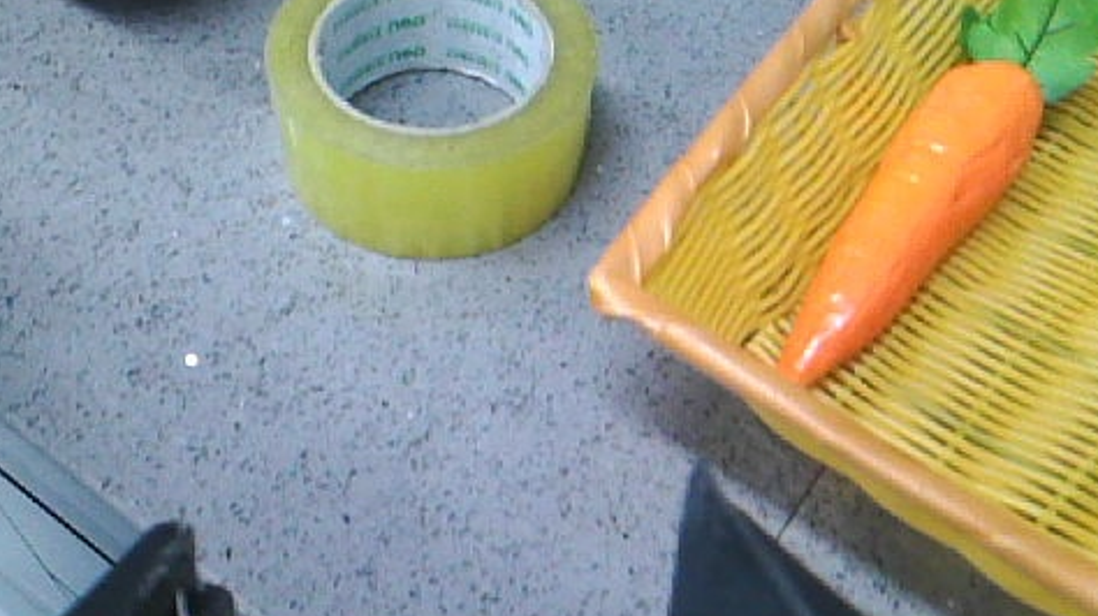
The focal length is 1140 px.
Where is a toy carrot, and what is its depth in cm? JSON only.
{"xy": [962, 149], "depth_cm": 35.8}
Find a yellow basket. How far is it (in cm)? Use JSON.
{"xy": [1001, 418], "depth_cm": 34.2}
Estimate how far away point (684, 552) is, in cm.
10.8
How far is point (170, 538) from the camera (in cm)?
10.6
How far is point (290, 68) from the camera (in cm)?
37.5
